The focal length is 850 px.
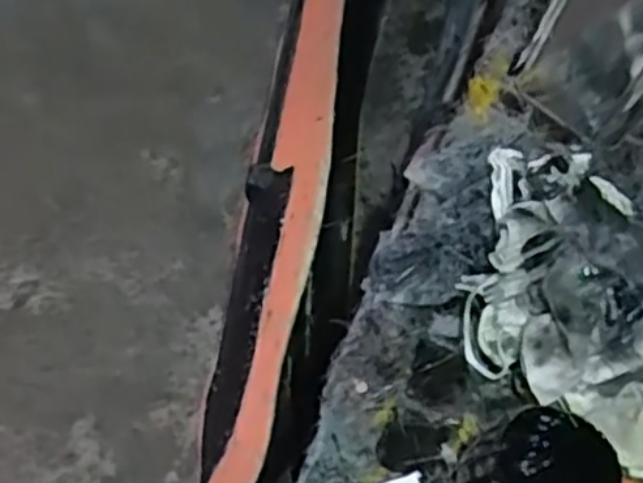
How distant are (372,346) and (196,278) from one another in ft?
3.18

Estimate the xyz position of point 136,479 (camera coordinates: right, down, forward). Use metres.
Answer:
(-0.287, 0.368, 1.310)

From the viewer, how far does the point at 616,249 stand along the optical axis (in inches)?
25.51

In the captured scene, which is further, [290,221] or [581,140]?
[290,221]

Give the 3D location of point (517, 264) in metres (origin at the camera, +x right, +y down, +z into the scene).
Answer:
(0.140, 0.016, 0.617)

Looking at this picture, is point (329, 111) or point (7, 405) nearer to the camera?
point (329, 111)

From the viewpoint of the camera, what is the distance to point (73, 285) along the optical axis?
149.2 centimetres

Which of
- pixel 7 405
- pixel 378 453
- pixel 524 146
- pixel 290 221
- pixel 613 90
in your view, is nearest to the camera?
pixel 378 453

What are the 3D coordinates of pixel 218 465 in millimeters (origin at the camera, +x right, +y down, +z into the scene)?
(-147, 318, 1209)

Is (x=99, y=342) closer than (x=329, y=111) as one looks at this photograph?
No

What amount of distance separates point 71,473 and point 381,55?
3.448 feet

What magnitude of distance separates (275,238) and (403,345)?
566 mm

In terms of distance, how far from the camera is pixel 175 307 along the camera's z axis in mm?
1459

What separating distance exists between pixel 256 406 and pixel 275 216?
26.5 cm

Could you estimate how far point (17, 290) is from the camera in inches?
58.42

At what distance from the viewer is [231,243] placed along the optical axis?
152.1 cm

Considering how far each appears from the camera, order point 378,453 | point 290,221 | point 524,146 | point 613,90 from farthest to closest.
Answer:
1. point 290,221
2. point 613,90
3. point 524,146
4. point 378,453

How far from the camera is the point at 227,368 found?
1.24 meters

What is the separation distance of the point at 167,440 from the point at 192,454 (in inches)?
1.78

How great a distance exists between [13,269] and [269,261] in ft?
2.00

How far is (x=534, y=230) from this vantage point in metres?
0.62

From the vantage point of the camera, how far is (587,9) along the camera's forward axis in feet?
2.29

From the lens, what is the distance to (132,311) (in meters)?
1.47
